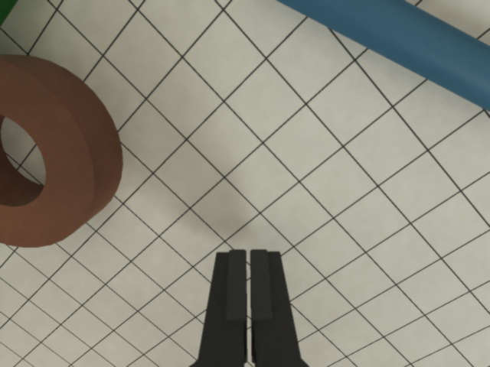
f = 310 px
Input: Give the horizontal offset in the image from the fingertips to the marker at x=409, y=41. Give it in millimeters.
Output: Right 41 millimeters.
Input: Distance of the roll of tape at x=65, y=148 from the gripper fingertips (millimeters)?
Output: Around 71 millimeters.
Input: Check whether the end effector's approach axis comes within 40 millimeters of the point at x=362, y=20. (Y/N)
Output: N.
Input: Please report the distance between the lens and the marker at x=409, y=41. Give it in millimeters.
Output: Around 80 millimeters.
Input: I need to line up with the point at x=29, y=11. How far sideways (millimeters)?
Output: Left 71 millimeters.
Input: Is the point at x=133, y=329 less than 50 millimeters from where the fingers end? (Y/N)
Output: N.
